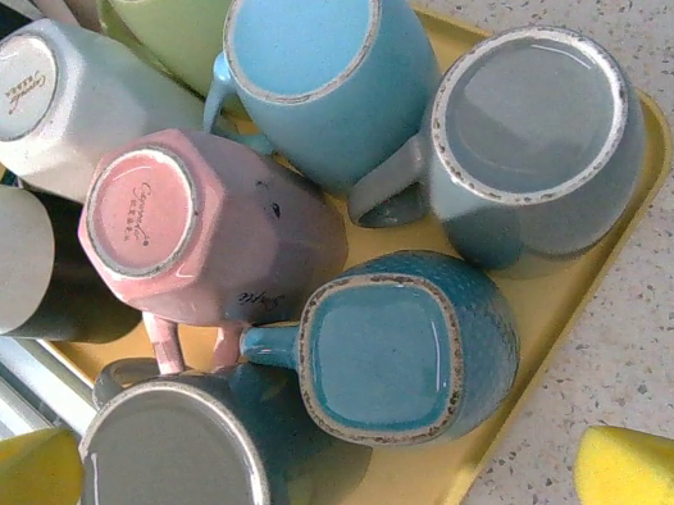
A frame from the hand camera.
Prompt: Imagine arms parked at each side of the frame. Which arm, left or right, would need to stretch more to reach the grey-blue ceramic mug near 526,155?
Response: left

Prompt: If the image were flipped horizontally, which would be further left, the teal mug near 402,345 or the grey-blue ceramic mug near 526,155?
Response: the grey-blue ceramic mug

